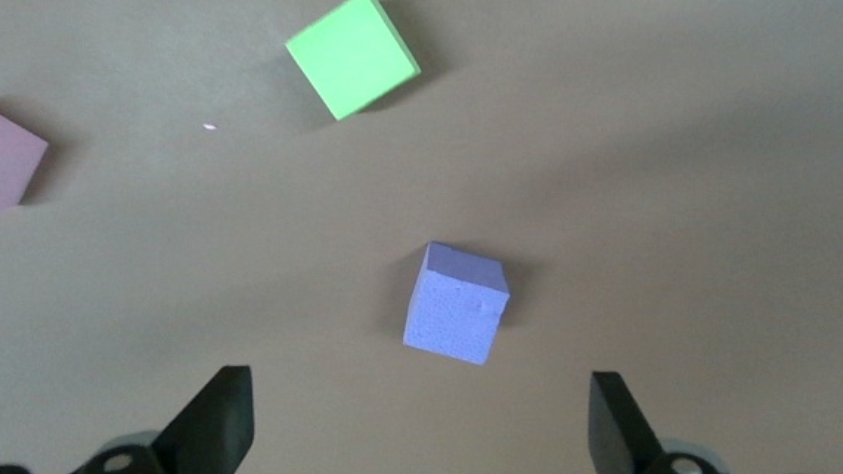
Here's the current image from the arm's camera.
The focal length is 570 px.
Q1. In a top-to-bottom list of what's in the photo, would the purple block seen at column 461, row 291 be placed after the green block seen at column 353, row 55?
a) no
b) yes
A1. b) yes

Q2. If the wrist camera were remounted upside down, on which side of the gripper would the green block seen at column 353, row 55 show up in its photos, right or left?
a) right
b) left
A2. a) right

